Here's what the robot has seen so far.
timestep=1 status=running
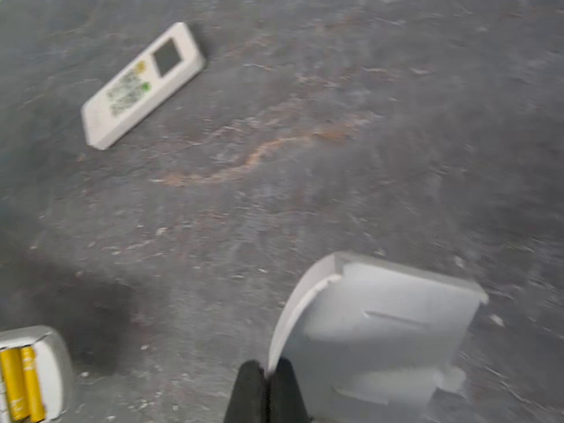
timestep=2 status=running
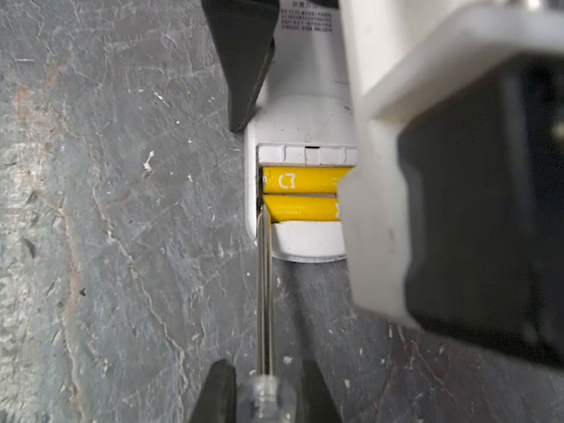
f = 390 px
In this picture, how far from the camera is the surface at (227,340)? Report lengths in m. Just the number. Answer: 0.157
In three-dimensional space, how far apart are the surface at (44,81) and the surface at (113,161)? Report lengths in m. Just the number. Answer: 0.045
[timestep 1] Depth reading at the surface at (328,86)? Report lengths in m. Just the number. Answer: 0.277
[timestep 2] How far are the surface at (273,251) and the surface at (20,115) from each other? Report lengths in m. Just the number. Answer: 0.116
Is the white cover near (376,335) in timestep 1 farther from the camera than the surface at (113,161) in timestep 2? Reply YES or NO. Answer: NO
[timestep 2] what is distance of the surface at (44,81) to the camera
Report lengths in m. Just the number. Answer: 0.158
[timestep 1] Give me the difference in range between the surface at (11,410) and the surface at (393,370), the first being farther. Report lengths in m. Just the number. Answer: 0.135
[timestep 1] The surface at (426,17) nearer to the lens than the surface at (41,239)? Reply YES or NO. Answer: YES
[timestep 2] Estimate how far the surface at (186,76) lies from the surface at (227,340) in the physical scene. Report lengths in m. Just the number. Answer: 0.108
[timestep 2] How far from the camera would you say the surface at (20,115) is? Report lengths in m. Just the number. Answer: 0.153
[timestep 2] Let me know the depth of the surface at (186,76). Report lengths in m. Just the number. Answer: 0.172
